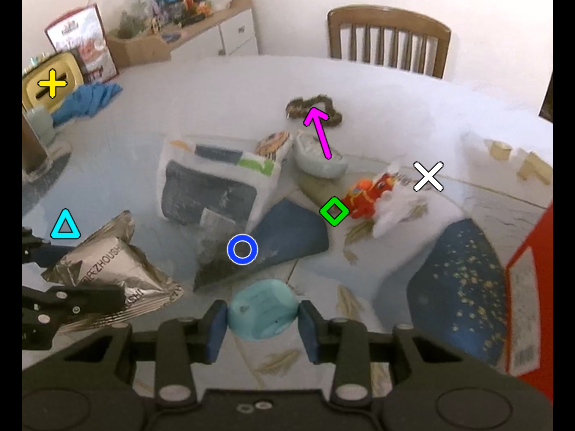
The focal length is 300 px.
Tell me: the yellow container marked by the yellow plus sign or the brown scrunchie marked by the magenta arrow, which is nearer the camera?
The brown scrunchie.

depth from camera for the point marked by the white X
Around 31.1 centimeters.

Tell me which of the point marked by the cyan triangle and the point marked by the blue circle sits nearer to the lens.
The point marked by the blue circle.

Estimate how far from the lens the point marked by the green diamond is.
Around 28.0 centimeters.

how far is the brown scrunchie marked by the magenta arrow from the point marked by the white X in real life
Around 18.7 centimeters.

